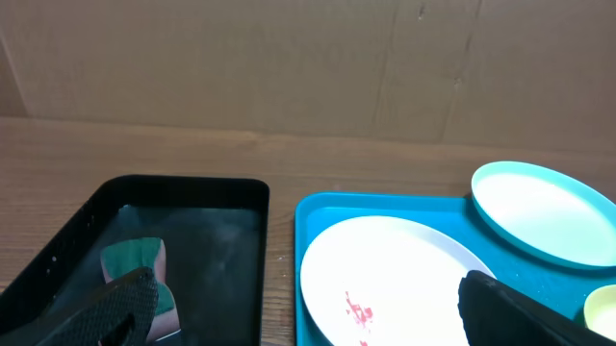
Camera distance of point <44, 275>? Around 25.3 centimetres.
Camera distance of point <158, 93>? Around 57.8 centimetres.
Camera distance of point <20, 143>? Around 49.5 centimetres.
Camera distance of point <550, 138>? Around 65.1 centimetres.
